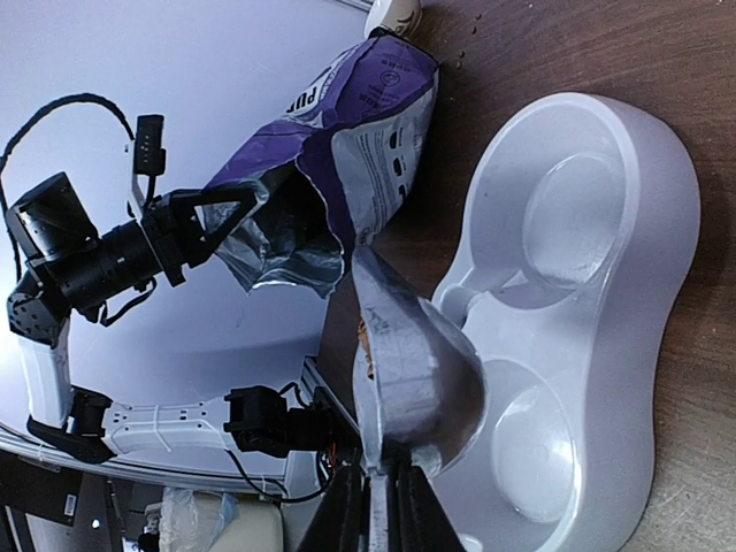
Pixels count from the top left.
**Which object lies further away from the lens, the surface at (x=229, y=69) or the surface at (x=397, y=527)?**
The surface at (x=229, y=69)

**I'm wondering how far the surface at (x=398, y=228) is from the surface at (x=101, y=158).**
539mm

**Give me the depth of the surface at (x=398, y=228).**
478mm

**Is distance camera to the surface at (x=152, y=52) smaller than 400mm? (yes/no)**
No

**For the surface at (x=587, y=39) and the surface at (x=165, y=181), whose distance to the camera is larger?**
The surface at (x=165, y=181)

